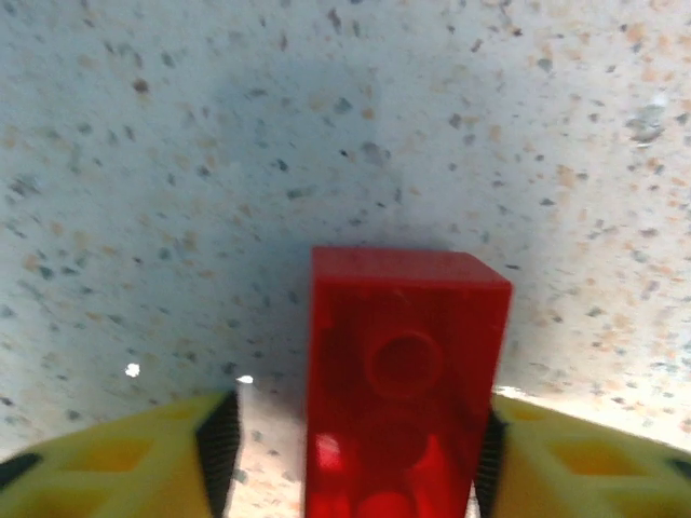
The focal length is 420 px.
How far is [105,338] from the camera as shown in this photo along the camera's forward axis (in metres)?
0.09

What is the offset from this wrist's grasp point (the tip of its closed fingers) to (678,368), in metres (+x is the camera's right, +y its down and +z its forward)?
(0.081, -0.007, 0.009)

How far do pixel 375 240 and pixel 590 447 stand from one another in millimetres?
51

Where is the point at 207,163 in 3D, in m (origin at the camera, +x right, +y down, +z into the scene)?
(-0.025, -0.018, 0.077)

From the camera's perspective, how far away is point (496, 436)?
0.07m

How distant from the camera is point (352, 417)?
0.240 ft

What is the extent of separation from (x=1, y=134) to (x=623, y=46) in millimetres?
115

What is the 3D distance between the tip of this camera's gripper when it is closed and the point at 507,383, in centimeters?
3.8

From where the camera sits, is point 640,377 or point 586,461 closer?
point 586,461

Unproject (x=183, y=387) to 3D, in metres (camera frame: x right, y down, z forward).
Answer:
(-0.035, 0.028, 0.090)

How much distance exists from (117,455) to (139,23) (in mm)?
72

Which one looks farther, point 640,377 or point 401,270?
point 640,377

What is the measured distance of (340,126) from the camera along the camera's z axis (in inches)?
3.08

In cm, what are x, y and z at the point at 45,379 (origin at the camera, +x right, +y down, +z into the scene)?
(-6.2, 2.5, 8.6)

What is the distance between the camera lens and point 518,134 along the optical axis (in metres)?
0.08

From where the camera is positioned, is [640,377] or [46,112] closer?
[46,112]

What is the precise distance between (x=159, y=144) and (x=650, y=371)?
12.2 centimetres

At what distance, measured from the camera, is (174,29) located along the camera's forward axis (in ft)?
0.23

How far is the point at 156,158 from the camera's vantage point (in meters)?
0.08

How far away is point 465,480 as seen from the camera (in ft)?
0.26

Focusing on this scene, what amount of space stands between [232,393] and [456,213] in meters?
0.06

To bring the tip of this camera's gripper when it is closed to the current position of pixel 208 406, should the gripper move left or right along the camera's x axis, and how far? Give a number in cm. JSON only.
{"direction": "left", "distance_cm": 2.7}

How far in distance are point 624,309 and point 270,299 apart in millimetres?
80

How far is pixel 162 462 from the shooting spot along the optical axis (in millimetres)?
61
